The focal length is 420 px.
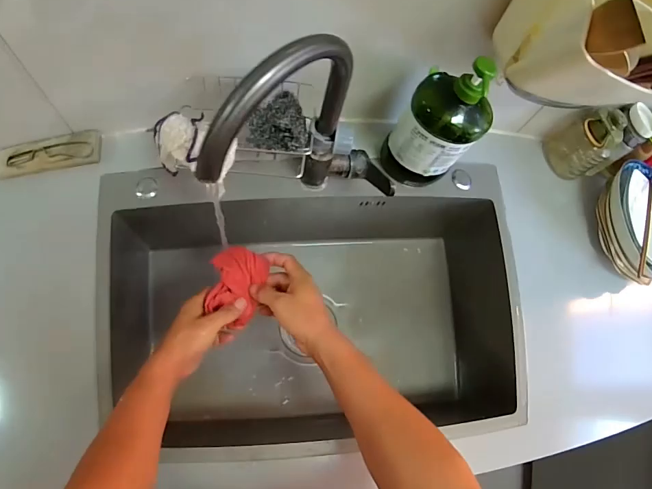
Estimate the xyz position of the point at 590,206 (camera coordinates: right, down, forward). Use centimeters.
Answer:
(54.4, -9.6, 73.4)

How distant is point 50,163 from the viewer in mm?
559

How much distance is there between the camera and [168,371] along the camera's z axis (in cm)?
44.7

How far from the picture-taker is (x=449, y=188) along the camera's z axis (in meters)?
0.69

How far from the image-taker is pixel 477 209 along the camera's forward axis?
0.72m

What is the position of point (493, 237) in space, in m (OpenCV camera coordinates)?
(0.290, -0.020, 0.689)

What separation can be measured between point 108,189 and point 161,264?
0.743ft

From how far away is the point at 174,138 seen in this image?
0.48 m

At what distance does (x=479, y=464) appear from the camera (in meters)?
1.20

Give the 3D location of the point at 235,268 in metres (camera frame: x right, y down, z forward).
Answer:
(-0.120, 0.032, 0.550)

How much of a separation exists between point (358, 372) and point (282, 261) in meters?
0.19

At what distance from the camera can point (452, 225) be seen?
0.80 m

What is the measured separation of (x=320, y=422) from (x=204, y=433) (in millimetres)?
215

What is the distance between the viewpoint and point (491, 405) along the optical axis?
0.62 m

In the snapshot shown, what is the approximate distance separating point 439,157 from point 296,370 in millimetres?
456

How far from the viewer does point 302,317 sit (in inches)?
20.02
